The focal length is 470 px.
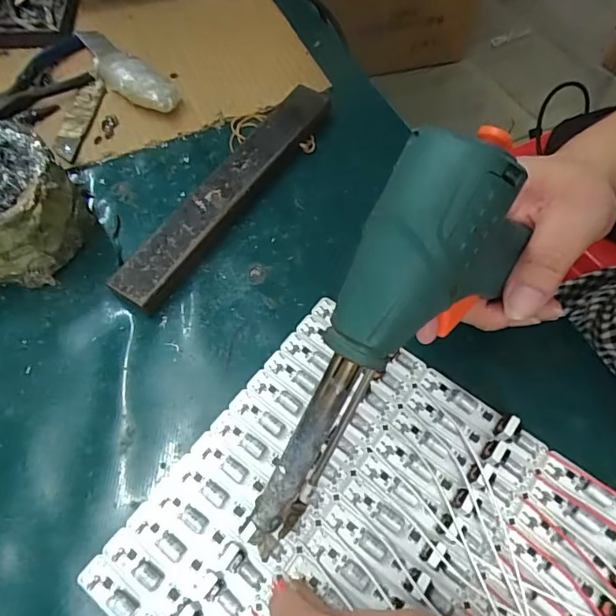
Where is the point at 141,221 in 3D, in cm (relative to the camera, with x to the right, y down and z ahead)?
(-11.3, -5.9, 31.8)

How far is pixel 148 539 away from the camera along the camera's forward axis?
230mm

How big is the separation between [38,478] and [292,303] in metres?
0.17

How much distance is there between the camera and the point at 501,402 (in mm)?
262

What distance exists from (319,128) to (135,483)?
0.27 meters

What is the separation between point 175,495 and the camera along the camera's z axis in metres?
0.24

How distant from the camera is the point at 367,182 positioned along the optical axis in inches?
13.07

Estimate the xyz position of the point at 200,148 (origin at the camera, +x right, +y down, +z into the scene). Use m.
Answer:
(-0.080, -0.119, 0.350)

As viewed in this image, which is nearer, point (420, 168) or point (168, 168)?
point (420, 168)

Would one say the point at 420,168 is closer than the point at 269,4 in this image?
Yes

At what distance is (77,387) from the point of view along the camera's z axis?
26.6cm

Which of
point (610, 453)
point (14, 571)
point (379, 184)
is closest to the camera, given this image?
point (14, 571)

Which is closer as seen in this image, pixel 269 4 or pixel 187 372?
pixel 187 372

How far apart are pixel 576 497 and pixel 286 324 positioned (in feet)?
0.59

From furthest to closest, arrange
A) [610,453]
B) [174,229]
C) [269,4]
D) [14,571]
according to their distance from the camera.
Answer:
[269,4]
[174,229]
[610,453]
[14,571]

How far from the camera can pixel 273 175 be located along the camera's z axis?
1.106 feet

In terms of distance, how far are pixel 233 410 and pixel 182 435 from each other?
30mm

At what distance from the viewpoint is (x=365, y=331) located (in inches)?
6.63

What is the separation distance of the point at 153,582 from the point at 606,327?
34.7 cm

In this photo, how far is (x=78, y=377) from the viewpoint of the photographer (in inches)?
10.60

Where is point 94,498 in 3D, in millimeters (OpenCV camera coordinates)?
(-109, 97, 239)

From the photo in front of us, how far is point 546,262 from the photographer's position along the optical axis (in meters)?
0.20

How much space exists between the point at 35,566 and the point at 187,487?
0.254ft
